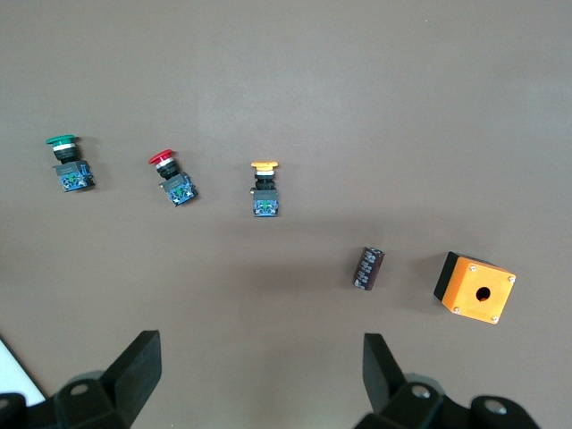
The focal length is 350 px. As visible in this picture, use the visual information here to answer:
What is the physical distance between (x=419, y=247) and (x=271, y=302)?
25.1cm

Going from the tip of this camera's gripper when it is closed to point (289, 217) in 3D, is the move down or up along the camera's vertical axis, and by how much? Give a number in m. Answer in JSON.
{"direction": "up", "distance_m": 0.057}

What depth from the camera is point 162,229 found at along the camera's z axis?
1.762ft

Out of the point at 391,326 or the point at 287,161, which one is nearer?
the point at 287,161

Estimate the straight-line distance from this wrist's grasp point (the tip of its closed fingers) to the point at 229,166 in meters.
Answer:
0.388

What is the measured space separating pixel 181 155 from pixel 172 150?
1.5cm

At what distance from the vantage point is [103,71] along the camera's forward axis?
19.51 inches

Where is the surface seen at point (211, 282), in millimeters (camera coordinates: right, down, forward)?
(-123, 107, 553)

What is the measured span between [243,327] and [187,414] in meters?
0.194

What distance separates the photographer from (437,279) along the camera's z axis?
0.551 meters

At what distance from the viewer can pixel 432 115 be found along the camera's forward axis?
19.90 inches

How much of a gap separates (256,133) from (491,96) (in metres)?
0.347

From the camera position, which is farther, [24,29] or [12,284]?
[12,284]

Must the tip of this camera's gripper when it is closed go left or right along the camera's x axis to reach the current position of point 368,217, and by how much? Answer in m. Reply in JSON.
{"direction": "right", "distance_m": 0.135}

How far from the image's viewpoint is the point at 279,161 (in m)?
0.518

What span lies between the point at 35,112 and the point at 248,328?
0.462 metres

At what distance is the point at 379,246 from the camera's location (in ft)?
1.776

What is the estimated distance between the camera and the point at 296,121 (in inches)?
19.98

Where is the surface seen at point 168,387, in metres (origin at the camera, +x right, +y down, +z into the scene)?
(-0.205, 0.293, 0.587)

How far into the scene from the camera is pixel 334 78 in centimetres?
49.6

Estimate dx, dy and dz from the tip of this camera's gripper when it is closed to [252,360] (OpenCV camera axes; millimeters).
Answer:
(-49, 183, 413)

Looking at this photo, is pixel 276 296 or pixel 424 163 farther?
pixel 276 296

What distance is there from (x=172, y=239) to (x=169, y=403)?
292mm

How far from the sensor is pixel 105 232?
539 millimetres

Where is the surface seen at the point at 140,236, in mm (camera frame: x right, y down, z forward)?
(-231, 32, 539)
